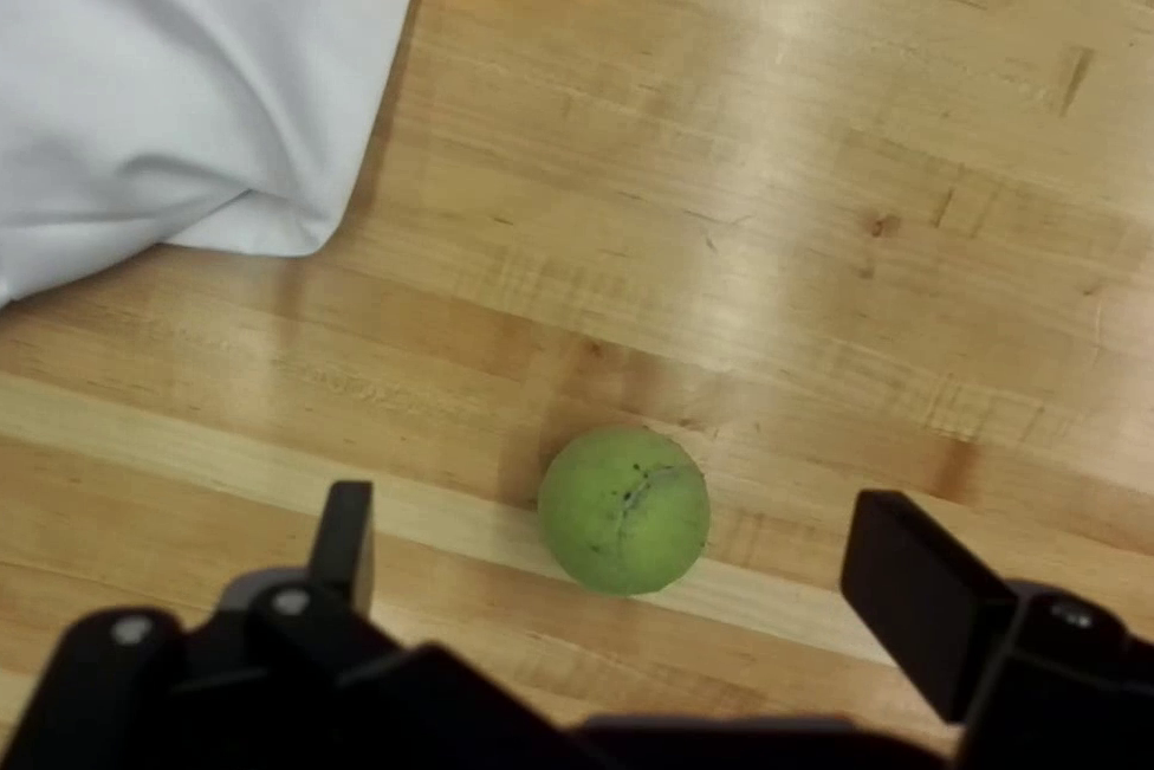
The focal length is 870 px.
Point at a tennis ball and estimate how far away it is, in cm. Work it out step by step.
Pixel: (622, 486)
Edges: (539, 510), (708, 510)
Size in pixels = 708 − 539 = 169 px
True size ≈ 6.2 cm
Depth = focal length × true size ÷ size in pixels = 870 × 6.2 ÷ 169 = 31.9 cm
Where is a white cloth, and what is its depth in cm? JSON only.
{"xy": [23, 137], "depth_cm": 30.0}
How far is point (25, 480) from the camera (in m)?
0.363
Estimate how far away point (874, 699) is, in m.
0.395
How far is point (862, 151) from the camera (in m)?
0.342
